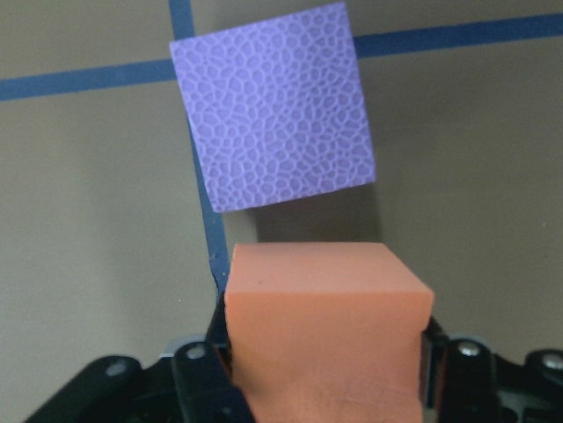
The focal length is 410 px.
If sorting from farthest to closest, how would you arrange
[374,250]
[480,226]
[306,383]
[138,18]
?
[480,226]
[138,18]
[374,250]
[306,383]

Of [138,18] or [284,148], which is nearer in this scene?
[284,148]

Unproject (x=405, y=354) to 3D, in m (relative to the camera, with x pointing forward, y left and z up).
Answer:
(0.120, -0.034, -0.042)

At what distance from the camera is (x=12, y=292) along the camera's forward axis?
0.721 ft

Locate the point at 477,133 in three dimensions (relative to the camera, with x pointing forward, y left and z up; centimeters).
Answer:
(19.8, -9.1, 3.7)

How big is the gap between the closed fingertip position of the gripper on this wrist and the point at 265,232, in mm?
63

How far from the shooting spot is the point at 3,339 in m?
0.227

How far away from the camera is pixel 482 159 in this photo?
20.1 cm

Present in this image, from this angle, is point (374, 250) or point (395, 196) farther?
point (395, 196)

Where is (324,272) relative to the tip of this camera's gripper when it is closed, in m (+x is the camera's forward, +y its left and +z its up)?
(-0.028, 0.000, 0.019)

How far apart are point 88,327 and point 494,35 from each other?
25.2cm

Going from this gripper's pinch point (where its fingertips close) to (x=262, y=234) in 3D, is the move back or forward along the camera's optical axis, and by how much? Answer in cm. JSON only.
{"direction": "forward", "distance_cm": 5.2}

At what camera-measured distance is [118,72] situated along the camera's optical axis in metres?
0.193

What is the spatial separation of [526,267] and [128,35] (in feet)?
0.748

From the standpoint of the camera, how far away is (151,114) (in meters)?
0.197

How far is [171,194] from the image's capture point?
0.678 feet

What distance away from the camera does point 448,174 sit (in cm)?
20.3

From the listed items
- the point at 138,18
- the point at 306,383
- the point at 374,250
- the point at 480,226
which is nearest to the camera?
the point at 306,383

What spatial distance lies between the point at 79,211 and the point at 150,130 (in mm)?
57

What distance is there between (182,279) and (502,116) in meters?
0.179

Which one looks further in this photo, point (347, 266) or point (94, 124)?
point (94, 124)

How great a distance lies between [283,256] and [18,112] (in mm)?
152

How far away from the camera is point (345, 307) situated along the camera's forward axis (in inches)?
4.59

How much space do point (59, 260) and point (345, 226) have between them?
0.493ft

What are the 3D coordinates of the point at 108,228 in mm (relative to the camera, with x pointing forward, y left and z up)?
(211, 93, -10)

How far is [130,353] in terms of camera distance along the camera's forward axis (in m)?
0.228

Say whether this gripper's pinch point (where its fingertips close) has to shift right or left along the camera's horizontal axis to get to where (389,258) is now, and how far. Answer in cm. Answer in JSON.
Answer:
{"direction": "right", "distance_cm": 2.5}
